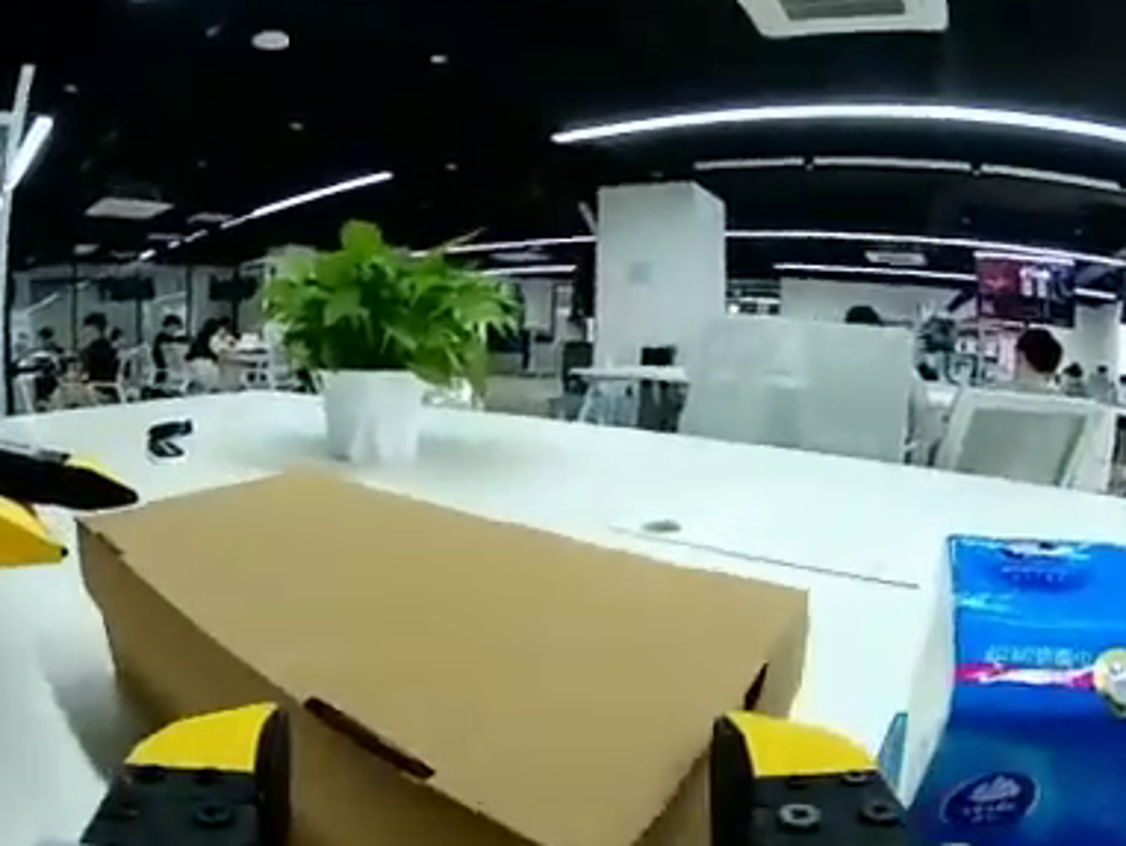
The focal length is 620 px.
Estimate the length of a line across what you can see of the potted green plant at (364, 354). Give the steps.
Real size ≈ 28.5 cm
Edges: (327, 434), (413, 253)
Size in pixels = √((413 - 327)² + (434 - 253)²) = 200 px
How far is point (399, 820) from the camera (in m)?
0.115
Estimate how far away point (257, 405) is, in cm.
156.6
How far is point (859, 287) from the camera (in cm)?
481.8
